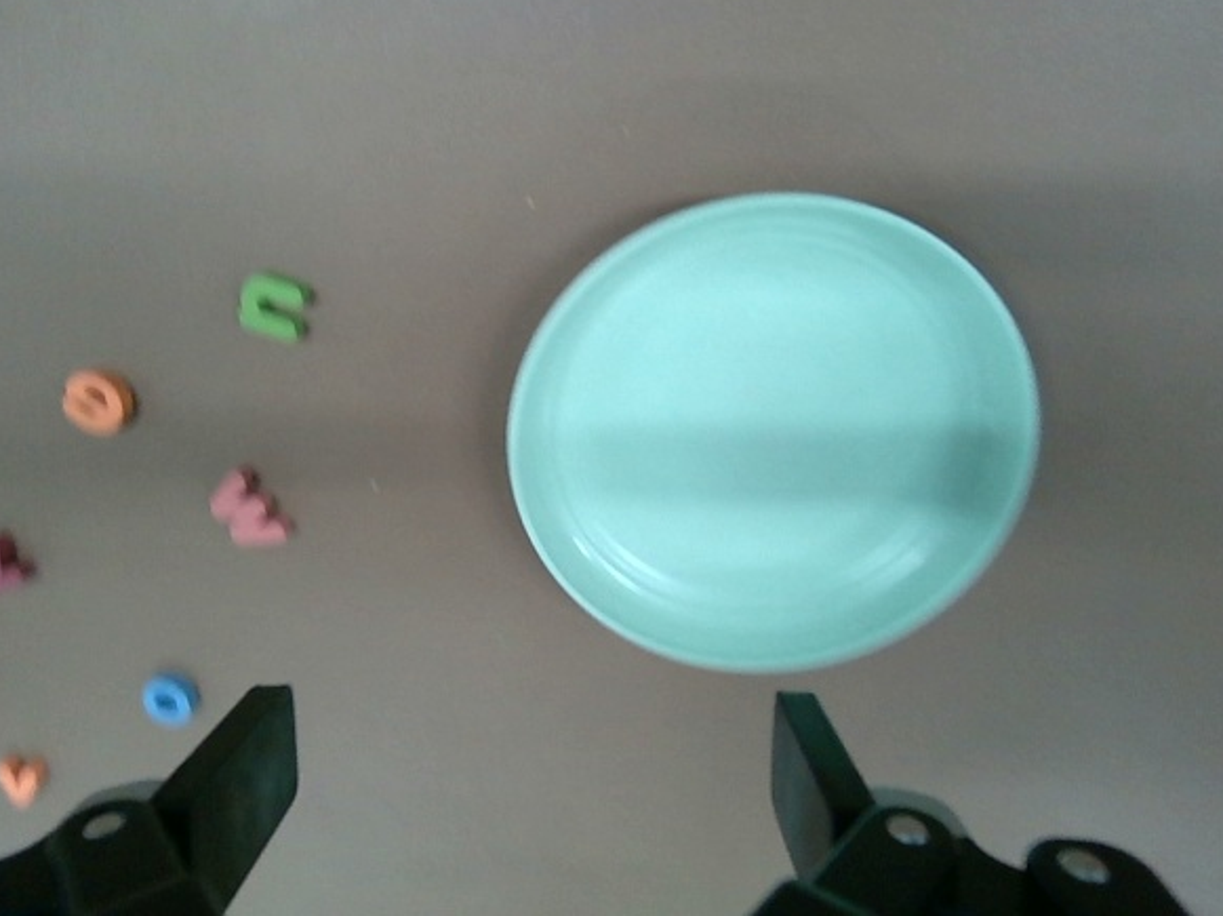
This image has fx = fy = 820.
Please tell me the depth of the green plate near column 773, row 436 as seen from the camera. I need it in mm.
329 mm
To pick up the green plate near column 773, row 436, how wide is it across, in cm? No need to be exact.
20 cm
